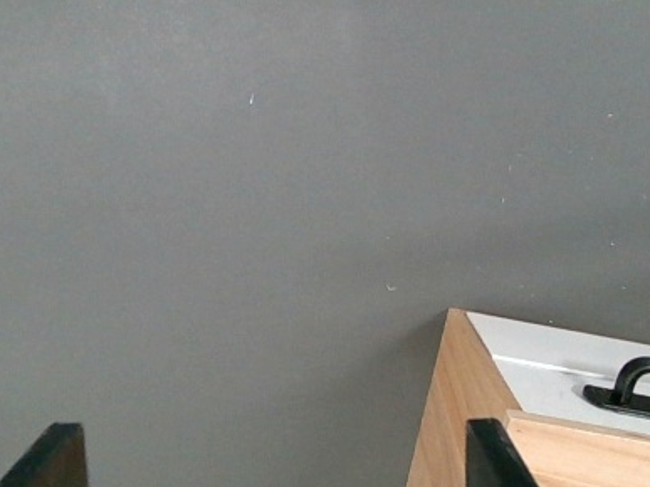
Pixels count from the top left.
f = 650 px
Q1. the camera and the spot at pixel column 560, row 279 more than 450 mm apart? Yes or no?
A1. Yes.

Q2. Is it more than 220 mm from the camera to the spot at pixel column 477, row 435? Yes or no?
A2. No.

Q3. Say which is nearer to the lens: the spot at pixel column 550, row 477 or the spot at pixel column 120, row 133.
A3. spot at pixel column 550, row 477

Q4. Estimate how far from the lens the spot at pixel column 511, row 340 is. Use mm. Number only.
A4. 518

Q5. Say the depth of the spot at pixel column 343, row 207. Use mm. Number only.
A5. 574

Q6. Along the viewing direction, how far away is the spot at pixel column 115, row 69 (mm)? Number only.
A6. 552

